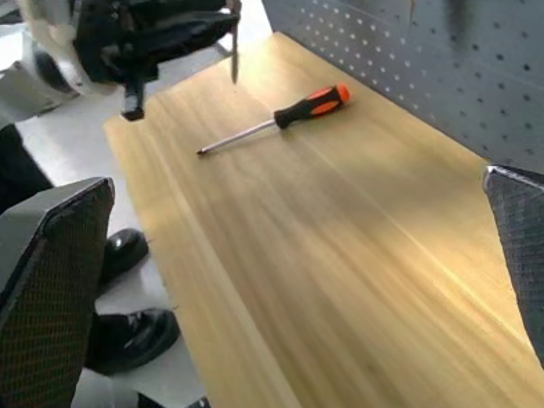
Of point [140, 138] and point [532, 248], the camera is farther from point [140, 138].
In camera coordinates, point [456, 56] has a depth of 0.42 meters.
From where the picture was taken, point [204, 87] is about 0.74 meters away.
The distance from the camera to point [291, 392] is 0.37 meters.
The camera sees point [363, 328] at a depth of 0.39 meters.
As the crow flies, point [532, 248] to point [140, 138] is 0.65 meters.
